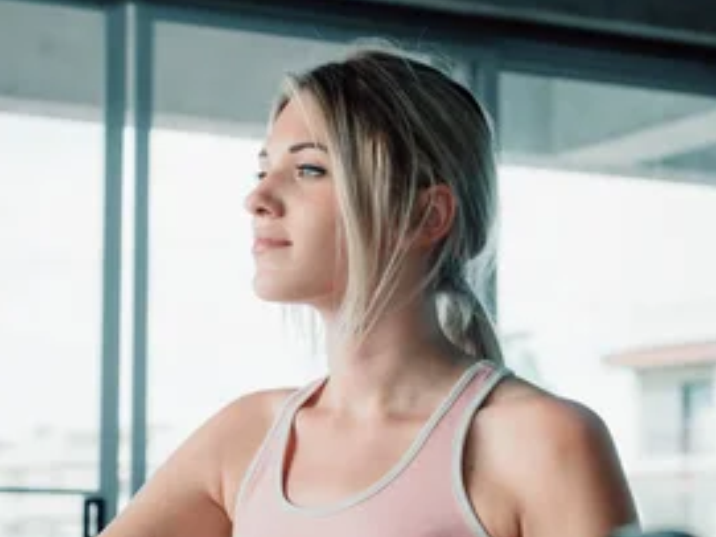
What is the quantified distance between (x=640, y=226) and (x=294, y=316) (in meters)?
3.60

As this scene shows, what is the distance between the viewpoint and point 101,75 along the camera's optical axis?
15.8ft

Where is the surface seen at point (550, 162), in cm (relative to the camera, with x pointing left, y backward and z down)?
(-53, -548, -29)

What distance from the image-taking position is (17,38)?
474cm

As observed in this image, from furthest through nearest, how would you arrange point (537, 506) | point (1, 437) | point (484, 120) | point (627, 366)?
point (627, 366), point (1, 437), point (484, 120), point (537, 506)

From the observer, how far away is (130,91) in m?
4.85

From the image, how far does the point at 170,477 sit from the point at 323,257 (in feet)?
0.85

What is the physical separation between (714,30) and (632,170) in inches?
17.4

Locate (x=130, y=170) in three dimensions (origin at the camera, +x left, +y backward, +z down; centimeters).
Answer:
(56, -482, -24)

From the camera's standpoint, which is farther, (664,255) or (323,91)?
(664,255)

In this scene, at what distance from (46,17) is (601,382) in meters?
1.82

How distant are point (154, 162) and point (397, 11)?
82cm

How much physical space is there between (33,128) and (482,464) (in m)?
3.26

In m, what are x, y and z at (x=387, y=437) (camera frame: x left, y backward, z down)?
(-0.02, -1.69, 0.15)

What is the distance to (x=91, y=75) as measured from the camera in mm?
4810

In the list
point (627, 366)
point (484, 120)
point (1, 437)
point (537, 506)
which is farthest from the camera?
point (627, 366)

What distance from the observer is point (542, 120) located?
5.49 m

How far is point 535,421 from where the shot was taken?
1556 mm

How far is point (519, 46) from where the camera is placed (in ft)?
17.9

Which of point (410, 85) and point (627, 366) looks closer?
point (410, 85)

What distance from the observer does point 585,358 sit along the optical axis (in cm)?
543

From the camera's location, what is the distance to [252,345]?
4.94m

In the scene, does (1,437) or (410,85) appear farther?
(1,437)
